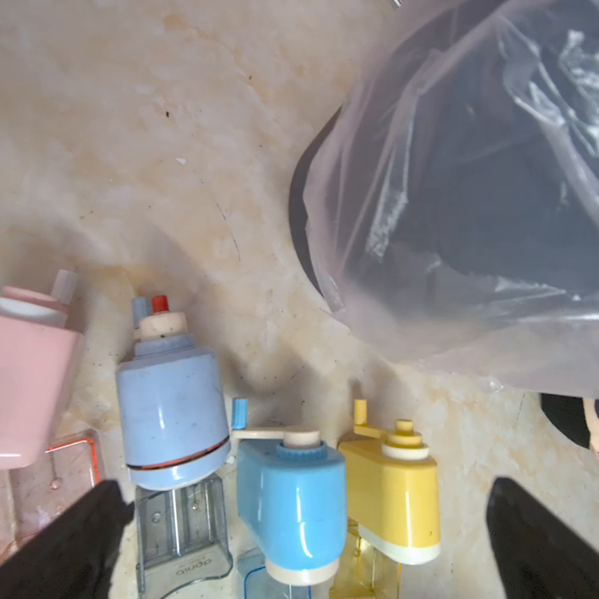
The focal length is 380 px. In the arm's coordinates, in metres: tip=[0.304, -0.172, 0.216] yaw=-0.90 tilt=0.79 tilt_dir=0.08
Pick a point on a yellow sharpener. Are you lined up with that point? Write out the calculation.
Yellow sharpener: pixel (393, 489)
Where the gripper would land if lowered straight down: (194, 423)
Error right in the image ≈ 0.145 m
Error up in the image ≈ -0.057 m
Image right, in the arm's axes = (cos(yaw), sin(yaw)) = (cos(-0.90), sin(-0.90)) = (0.622, -0.783)
Image up, in the arm's axes = (-sin(yaw), cos(yaw)) = (0.783, 0.622)
Move = error right · image right + error up · image up = 0.145 · (0.622, -0.783) + (-0.057) · (0.783, 0.622) = (0.046, -0.149) m
Goal = tip + move = (0.304, -0.172) + (0.046, -0.149) = (0.350, -0.321) m
Distance to move = √(0.046² + (-0.149)²) = 0.156 m
Lined up (within 0.02 m)? 0.156 ≥ 0.02, so no
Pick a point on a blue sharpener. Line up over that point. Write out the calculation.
Blue sharpener: pixel (293, 500)
Where the gripper would land if lowered straight down: (194, 423)
Error right in the image ≈ 0.063 m
Error up in the image ≈ -0.048 m
Image right, in the arm's axes = (cos(yaw), sin(yaw)) = (cos(-0.90), sin(-0.90)) = (0.622, -0.783)
Image up, in the arm's axes = (-sin(yaw), cos(yaw)) = (0.783, 0.622)
Move = error right · image right + error up · image up = 0.063 · (0.622, -0.783) + (-0.048) · (0.783, 0.622) = (0.002, -0.079) m
Goal = tip + move = (0.304, -0.172) + (0.002, -0.079) = (0.306, -0.251) m
Distance to move = √(0.002² + (-0.079)²) = 0.079 m
Lined up to begin with (within 0.02 m)? 0.079 ≥ 0.02, so no
